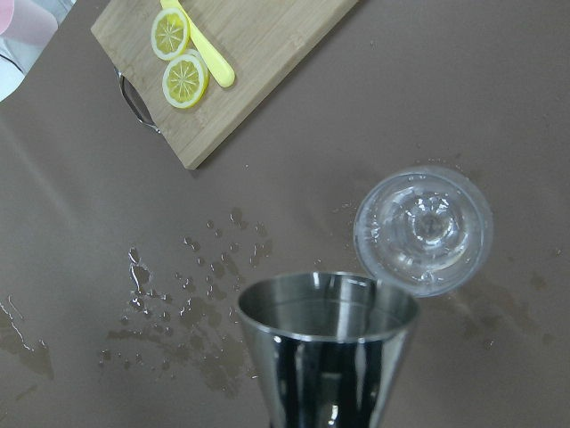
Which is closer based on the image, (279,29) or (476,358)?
(476,358)

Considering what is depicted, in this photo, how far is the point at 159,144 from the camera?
512 mm

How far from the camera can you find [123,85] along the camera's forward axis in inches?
20.88

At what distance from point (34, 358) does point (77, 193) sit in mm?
263

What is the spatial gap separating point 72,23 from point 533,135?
0.582 metres

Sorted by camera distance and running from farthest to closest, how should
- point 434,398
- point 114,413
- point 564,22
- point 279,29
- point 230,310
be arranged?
point 114,413, point 230,310, point 279,29, point 434,398, point 564,22

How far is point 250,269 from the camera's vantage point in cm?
46.6

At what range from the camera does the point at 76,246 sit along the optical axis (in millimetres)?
574

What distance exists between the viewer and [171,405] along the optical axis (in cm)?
51.4

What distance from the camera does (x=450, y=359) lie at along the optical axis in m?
0.384

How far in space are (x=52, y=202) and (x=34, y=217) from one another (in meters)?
0.046

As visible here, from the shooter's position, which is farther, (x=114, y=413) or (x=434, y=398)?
(x=114, y=413)

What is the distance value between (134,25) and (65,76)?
0.147 metres

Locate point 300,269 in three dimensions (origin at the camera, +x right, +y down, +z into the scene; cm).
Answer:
(1.6, 5.7, 44.2)

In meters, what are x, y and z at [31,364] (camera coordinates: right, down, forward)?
(-0.381, 0.222, 0.618)

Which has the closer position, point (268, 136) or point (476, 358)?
point (476, 358)

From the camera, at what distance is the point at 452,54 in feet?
1.233

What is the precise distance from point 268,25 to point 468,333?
360 mm

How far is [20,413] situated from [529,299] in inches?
28.14

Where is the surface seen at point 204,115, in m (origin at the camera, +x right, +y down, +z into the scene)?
(-0.091, -0.113, 0.464)

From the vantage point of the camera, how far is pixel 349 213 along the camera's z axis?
1.375 ft

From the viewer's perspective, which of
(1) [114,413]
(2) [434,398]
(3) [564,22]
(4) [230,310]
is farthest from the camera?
(1) [114,413]

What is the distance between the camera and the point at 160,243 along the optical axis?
1.693 ft
